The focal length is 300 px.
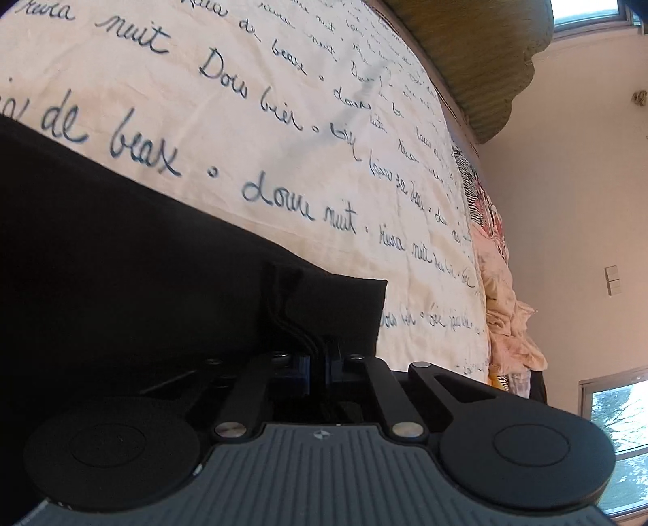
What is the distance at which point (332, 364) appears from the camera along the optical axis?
0.106m

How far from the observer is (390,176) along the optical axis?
272 mm

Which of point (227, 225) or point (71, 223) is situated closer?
point (71, 223)

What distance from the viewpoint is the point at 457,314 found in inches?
13.58

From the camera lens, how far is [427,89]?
0.527m

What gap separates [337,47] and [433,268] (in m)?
0.260

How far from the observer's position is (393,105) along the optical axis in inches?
13.08

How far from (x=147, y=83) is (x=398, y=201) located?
23.2cm

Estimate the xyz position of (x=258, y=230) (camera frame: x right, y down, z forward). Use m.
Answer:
(-0.028, -0.021, 0.142)

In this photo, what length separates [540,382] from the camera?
0.805m

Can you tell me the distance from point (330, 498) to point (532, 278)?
1.958m

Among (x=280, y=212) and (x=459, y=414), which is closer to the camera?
(x=459, y=414)

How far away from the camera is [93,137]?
0.085 meters

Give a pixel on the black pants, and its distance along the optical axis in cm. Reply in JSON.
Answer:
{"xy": [122, 275], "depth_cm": 9.0}

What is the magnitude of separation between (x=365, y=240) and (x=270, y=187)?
0.290 feet

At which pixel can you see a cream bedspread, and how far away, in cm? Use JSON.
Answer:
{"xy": [284, 101], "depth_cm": 17.3}

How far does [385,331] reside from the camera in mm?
220

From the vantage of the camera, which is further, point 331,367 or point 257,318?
point 257,318

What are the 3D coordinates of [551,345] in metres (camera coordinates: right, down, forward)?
(1.359, 0.414, 1.348)
